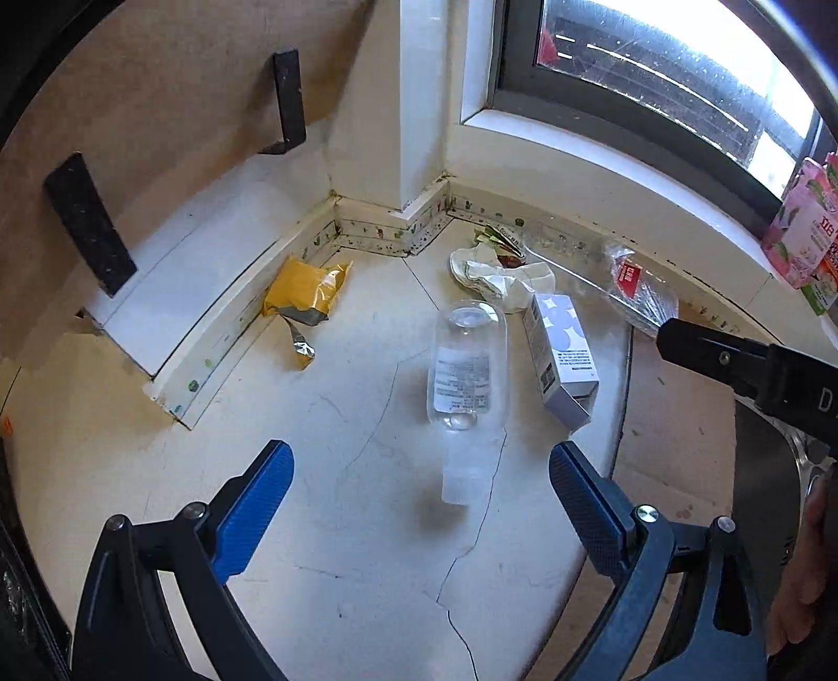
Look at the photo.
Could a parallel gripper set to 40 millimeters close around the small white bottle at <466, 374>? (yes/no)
No

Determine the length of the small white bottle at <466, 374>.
140 millimeters

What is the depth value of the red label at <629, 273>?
280 millimeters

